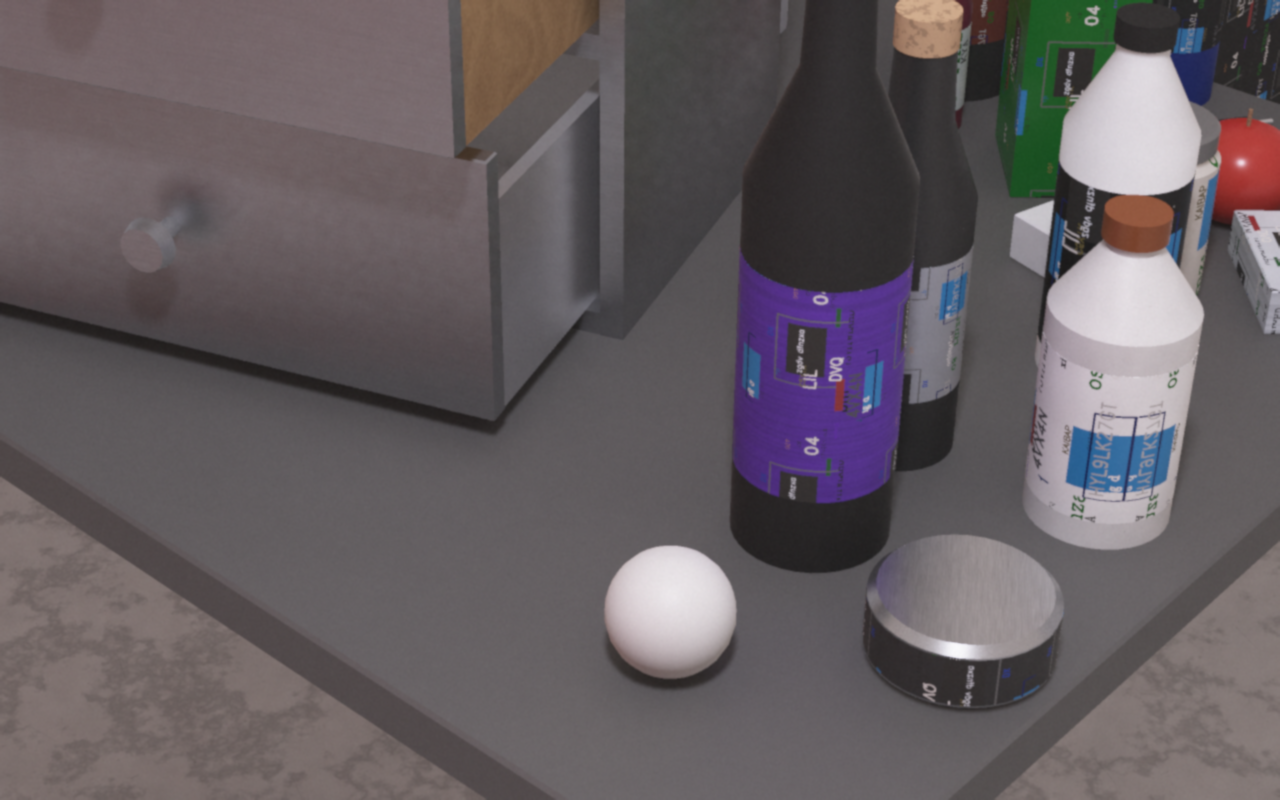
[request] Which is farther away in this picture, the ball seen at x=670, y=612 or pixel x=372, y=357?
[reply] pixel x=372, y=357
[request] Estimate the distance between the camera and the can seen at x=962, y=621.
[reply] 37.9 in
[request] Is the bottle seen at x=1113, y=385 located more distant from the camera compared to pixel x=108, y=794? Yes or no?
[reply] no
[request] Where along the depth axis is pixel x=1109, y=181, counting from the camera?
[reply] 43.6 in
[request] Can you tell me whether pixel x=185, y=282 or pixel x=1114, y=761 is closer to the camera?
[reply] pixel x=185, y=282
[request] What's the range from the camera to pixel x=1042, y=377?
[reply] 41.2 in
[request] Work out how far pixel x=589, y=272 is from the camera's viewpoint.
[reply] 47.5 in
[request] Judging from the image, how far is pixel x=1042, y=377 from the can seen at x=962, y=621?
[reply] 5.6 in
